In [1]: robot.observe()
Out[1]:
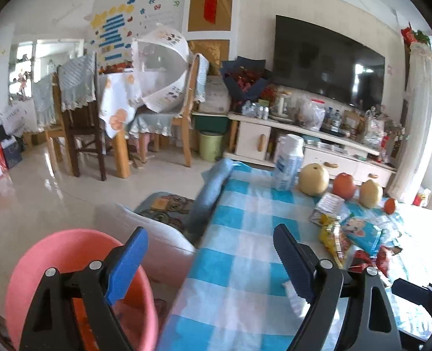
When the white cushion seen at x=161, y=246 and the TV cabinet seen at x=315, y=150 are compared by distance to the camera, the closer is the white cushion.
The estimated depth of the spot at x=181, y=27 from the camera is 4.2 ft.
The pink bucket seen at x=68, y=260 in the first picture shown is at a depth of 0.5 ft.
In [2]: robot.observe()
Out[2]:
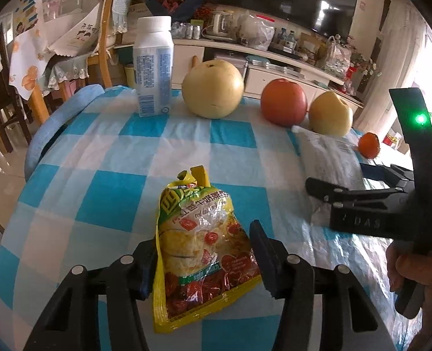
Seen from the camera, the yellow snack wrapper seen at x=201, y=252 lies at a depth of 0.3 ft.
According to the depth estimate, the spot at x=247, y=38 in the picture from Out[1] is 4.1 ft from the camera.
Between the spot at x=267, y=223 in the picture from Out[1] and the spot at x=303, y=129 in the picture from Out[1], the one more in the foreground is the spot at x=267, y=223 in the picture from Out[1].
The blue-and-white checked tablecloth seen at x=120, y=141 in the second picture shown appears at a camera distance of 0.6 ft.
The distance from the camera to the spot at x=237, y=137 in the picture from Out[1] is 4.6 ft.
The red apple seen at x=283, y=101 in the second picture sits 0.7 ft from the camera.
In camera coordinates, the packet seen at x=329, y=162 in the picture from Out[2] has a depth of 0.6 ft.
